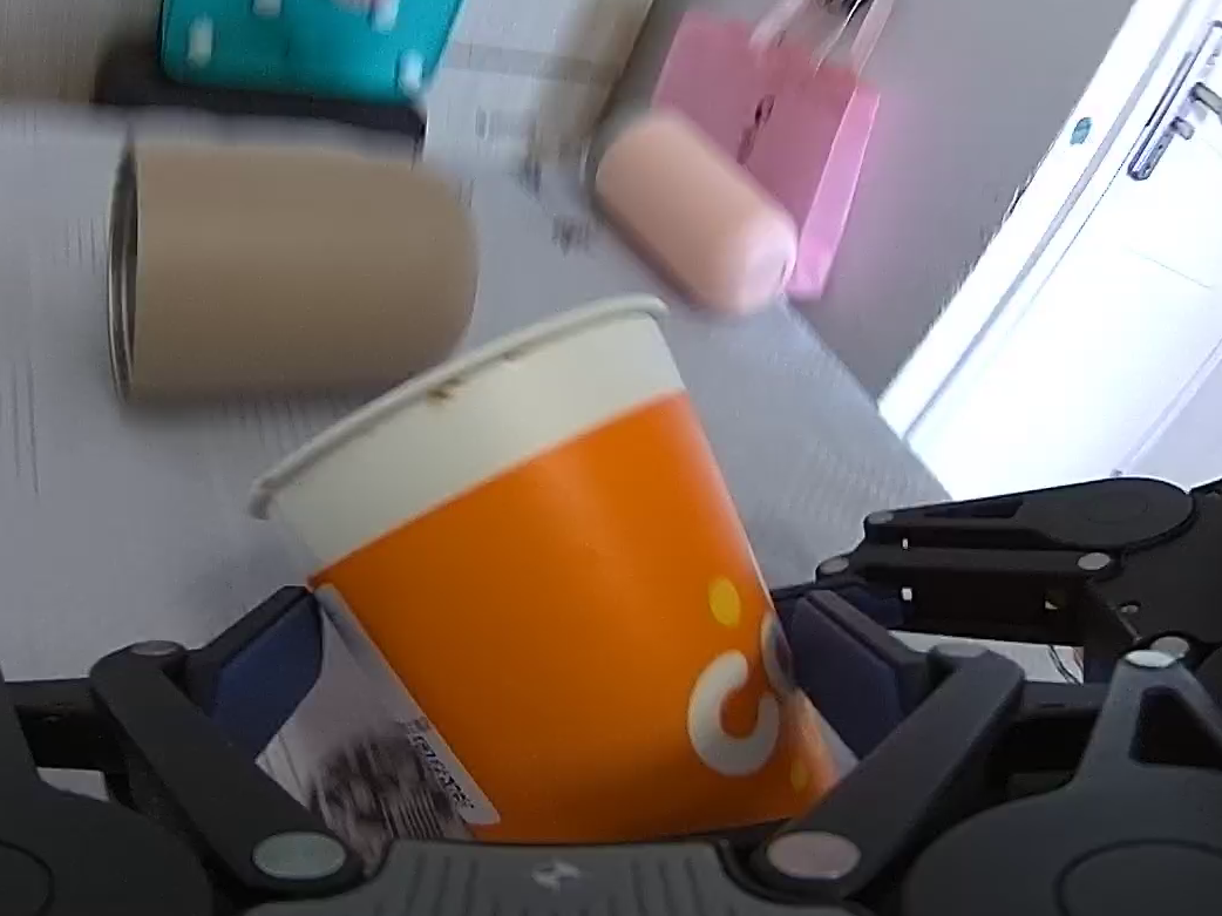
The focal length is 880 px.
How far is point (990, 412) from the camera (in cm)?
105.3
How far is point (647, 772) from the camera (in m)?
0.13
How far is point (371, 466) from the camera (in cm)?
12.7
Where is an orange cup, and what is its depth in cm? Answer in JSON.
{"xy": [523, 540], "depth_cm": 12.6}
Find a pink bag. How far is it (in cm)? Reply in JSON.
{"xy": [789, 110], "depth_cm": 94.3}
